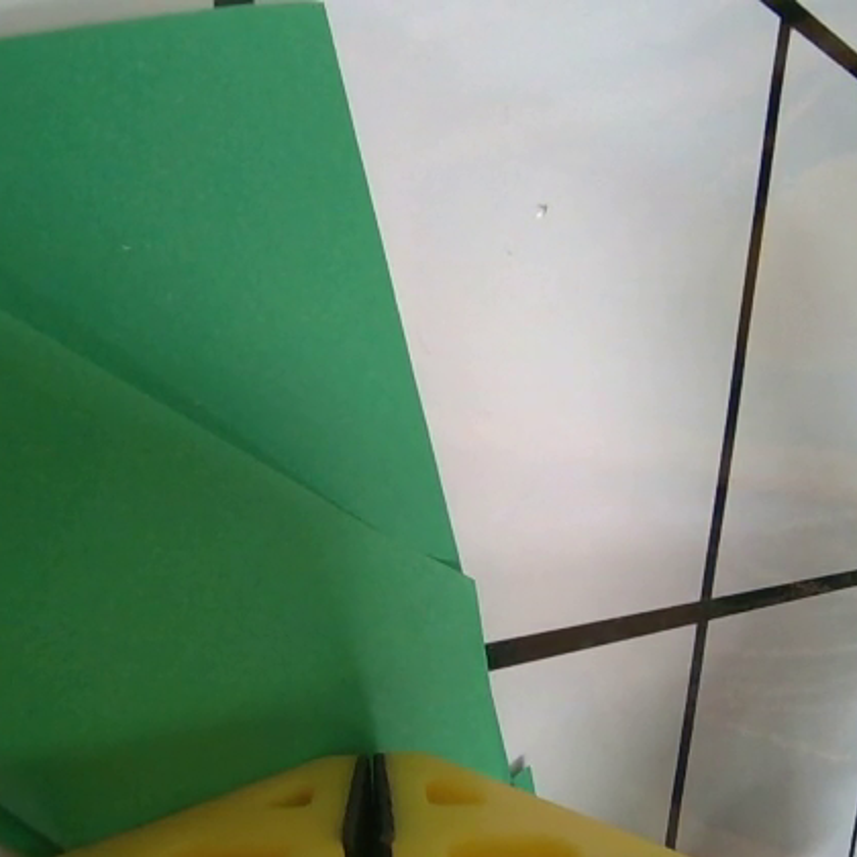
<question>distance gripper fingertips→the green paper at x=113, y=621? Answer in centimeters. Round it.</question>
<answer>4 cm</answer>
